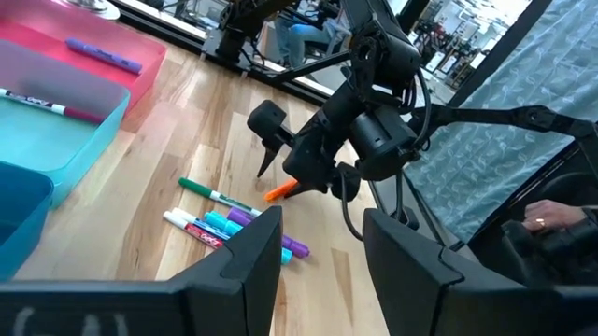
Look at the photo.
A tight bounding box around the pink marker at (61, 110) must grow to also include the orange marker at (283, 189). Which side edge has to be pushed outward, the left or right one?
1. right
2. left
1.
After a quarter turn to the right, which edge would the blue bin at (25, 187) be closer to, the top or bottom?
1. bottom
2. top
2.
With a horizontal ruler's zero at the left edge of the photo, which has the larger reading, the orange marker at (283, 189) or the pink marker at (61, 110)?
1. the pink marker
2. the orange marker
2.
